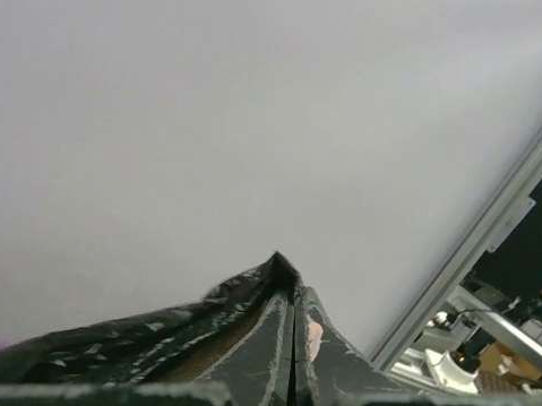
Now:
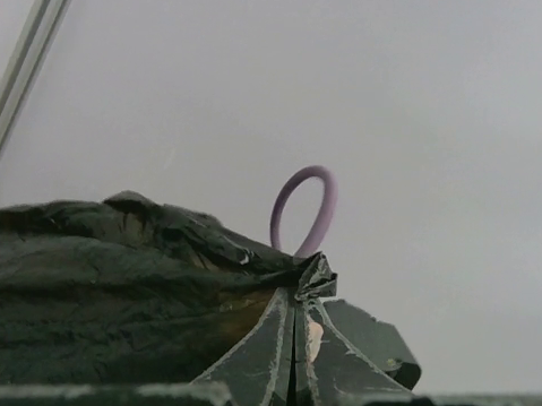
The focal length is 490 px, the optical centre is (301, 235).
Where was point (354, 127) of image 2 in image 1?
out of view
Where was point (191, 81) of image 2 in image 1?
out of view
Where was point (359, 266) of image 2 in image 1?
[159, 158]
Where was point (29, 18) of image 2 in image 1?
out of view
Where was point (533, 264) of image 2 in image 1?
[341, 127]
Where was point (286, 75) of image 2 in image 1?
out of view
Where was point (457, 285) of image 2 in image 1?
[269, 163]
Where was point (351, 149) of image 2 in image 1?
[114, 21]
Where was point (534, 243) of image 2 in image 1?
[338, 104]
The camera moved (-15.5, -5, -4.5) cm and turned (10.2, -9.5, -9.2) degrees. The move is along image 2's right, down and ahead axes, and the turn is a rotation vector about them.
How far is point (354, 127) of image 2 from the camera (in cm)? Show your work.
Match in image 1: out of view, so can't triangulate
Estimated depth ~ 67.1 cm
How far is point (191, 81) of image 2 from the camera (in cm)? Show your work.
Match in image 1: out of view, so can't triangulate
Estimated depth ~ 68.7 cm
